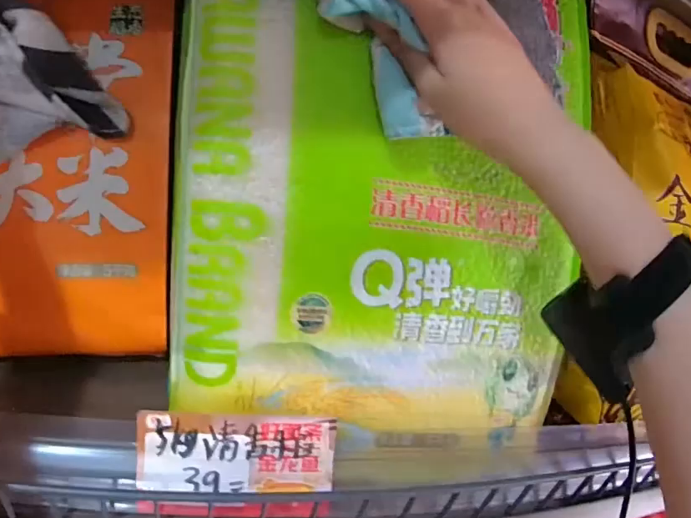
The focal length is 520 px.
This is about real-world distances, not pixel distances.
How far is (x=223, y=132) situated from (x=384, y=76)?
3.83 inches

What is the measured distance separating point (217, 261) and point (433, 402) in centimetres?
16.8

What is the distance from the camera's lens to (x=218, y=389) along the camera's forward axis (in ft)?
0.976

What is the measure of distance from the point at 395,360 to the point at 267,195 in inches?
5.04

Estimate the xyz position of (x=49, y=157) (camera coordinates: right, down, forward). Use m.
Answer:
(-0.221, -0.086, 0.343)

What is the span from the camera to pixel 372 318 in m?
0.314

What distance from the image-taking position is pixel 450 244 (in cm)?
31.7

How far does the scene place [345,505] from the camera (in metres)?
0.294

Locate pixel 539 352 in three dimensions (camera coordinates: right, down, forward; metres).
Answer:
(0.141, 0.059, 0.343)

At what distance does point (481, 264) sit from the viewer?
32.5 centimetres

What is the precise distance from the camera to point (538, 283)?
337 mm

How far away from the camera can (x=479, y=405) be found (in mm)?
341

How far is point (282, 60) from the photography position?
0.279 metres

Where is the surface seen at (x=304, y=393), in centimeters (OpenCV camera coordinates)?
(-2.4, 8.3, 31.0)

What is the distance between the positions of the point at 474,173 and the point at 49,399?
0.356 metres

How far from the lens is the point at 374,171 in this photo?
0.982 feet
